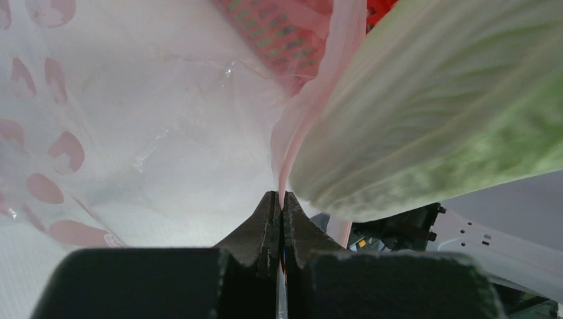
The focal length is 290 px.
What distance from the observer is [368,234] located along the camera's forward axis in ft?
1.67

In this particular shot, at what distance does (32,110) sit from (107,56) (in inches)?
3.44

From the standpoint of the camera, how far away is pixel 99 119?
30.3 cm

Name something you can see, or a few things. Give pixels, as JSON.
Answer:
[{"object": "zipper", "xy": [287, 142]}]

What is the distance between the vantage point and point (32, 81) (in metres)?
0.27

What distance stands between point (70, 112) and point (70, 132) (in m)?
0.02

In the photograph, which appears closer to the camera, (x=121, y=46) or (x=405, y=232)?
(x=121, y=46)

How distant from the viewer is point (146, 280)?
3.1 cm

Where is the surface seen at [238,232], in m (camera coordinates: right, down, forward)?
(-0.014, 0.022, 0.090)

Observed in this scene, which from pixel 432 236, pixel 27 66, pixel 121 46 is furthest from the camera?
pixel 432 236

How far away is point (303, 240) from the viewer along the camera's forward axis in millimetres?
83

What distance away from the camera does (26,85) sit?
267 millimetres

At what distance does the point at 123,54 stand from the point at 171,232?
205 mm

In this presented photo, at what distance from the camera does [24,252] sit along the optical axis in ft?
0.87

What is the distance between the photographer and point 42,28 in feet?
0.88

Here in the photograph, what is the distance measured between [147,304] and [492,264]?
0.48 meters

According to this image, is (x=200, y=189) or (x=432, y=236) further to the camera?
(x=432, y=236)

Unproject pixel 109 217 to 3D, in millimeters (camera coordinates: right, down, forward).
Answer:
(-189, 60, 310)
